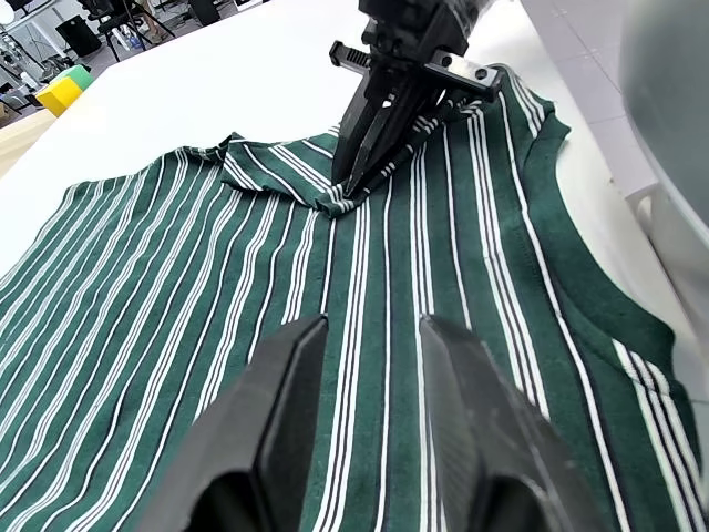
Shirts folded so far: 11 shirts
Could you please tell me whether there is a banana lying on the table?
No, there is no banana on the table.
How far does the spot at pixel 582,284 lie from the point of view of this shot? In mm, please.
145
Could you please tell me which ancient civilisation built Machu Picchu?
The Inca civilisation
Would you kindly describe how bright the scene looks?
The scene is brightly lit, with the white tabletop looking especially bright.
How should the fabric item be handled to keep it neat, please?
Grip gently and smooth out wrinkles
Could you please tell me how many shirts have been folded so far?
So far, 11 shirts have been folded.
